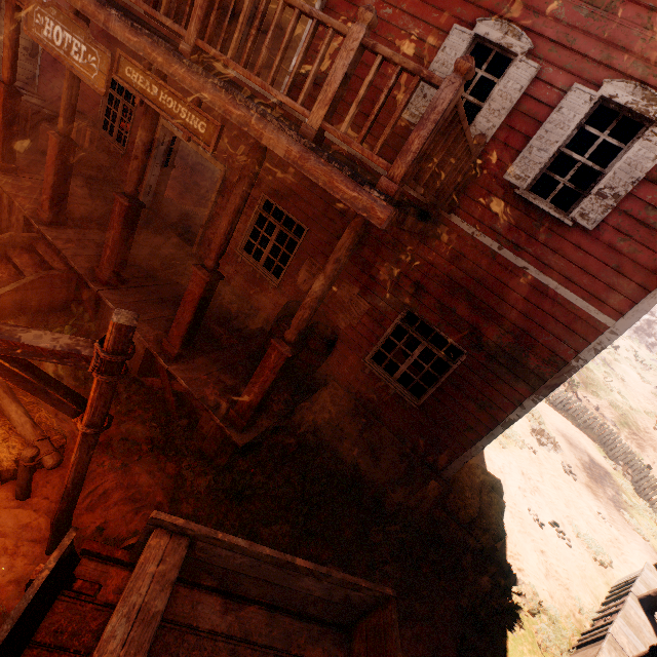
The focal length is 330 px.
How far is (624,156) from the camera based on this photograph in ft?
14.5

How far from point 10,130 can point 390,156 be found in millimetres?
7628

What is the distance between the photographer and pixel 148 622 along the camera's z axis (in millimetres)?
2518

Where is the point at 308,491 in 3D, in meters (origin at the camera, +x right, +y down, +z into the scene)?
(-0.35, 2.82, 5.70)

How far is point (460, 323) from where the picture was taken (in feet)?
19.3

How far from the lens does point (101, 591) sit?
9.57ft

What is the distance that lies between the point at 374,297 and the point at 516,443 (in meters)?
9.40

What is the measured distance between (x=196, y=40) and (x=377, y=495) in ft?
25.2

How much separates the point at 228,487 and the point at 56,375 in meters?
3.21

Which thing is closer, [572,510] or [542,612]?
[542,612]

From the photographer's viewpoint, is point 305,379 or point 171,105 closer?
point 171,105

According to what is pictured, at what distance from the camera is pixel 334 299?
6.94 metres

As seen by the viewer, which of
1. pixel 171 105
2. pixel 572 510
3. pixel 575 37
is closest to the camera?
pixel 171 105

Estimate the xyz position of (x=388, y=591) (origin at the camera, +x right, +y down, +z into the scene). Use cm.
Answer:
(65, 285, 356)

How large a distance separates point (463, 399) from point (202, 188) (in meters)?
12.3

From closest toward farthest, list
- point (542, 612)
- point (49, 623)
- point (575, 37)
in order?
1. point (49, 623)
2. point (575, 37)
3. point (542, 612)

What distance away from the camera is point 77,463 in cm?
288

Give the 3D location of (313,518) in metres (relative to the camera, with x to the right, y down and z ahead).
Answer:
(-0.25, 3.24, 5.59)

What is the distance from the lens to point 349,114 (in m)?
3.01

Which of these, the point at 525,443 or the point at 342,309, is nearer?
the point at 342,309

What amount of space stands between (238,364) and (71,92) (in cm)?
531

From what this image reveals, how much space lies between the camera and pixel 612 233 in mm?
4691

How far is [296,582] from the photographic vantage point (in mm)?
3430
